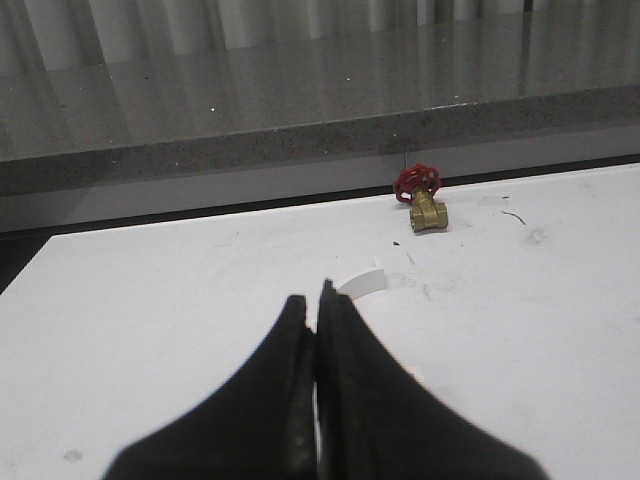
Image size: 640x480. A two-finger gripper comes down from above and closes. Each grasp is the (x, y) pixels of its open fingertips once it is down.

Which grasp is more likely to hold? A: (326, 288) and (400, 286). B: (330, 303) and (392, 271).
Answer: B

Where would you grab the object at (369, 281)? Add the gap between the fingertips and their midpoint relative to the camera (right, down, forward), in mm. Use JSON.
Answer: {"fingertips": [[334, 303], [389, 272]], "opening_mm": 62, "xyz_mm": [36, 59, 413]}

